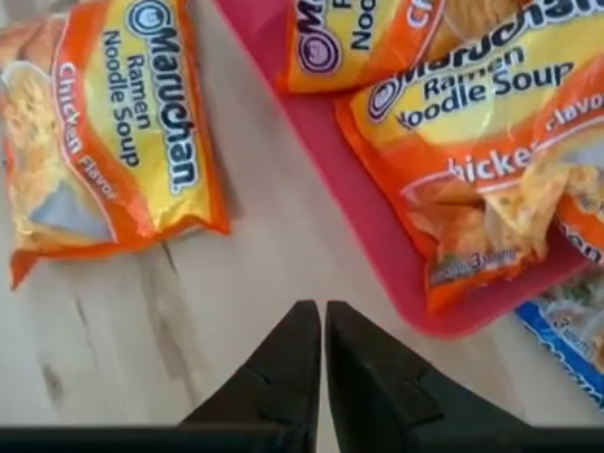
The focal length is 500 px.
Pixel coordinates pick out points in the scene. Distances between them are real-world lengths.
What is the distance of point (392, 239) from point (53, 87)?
178 mm

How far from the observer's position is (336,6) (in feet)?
0.693

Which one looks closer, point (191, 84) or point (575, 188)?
point (575, 188)

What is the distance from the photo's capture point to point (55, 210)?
22.9 cm

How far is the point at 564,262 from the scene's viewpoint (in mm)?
179

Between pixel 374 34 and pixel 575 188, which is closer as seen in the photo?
pixel 575 188

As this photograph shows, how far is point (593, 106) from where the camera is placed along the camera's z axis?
16.8 cm

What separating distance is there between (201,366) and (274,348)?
183 millimetres

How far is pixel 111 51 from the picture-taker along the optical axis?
23.3cm

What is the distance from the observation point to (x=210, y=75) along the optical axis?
26.4 centimetres

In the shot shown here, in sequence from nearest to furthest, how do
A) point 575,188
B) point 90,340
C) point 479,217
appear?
point 575,188
point 479,217
point 90,340

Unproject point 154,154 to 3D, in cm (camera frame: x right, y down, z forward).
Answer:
(-6.8, -3.3, 23.0)

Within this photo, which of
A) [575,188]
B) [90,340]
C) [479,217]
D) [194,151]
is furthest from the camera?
[90,340]

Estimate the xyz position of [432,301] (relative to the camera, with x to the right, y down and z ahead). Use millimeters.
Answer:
(53, 31, 207)

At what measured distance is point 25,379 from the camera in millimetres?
257

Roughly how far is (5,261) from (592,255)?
10.77 inches

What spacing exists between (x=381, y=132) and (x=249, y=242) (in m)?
0.086

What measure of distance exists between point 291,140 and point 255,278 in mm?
72

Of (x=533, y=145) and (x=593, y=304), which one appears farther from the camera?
(x=593, y=304)

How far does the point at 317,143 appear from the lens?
0.824 ft

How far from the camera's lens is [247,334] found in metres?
0.249

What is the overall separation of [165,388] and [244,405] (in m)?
0.207

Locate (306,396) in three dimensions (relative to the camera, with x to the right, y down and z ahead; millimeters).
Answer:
(1, 22, 65)
